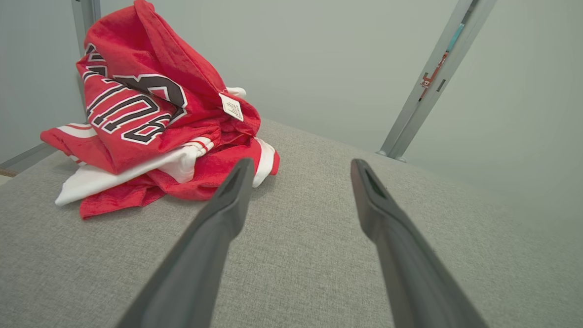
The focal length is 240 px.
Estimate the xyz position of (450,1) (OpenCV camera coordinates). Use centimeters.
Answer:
(37.3, -38.0, 52.9)

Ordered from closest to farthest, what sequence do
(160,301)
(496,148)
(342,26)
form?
(160,301)
(342,26)
(496,148)

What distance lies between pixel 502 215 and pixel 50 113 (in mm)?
1037

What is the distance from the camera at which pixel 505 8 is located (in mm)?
516

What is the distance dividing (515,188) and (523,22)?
0.510 m

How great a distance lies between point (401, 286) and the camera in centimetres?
6.2

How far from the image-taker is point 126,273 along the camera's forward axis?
0.188 metres

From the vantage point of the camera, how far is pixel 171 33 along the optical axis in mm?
229

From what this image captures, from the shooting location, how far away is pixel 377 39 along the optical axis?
1.958ft

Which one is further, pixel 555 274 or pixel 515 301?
pixel 555 274

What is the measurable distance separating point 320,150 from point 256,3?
1.499 ft

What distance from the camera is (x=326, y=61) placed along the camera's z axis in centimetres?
64.6

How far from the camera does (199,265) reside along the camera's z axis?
0.064 meters

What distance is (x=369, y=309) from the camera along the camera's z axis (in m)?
0.211

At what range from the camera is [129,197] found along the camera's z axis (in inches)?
8.91

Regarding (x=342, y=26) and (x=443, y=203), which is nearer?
(x=443, y=203)

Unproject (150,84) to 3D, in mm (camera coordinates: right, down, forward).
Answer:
(-141, -80, 233)

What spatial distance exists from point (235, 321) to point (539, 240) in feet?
1.532

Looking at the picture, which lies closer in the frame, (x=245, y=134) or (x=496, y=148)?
(x=245, y=134)

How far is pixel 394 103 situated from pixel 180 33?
25.30 inches

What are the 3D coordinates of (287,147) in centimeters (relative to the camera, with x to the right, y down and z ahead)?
(-0.6, -2.6, 38.1)

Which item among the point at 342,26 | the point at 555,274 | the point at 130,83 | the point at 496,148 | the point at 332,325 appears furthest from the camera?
the point at 496,148

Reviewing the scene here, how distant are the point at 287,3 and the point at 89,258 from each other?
643mm
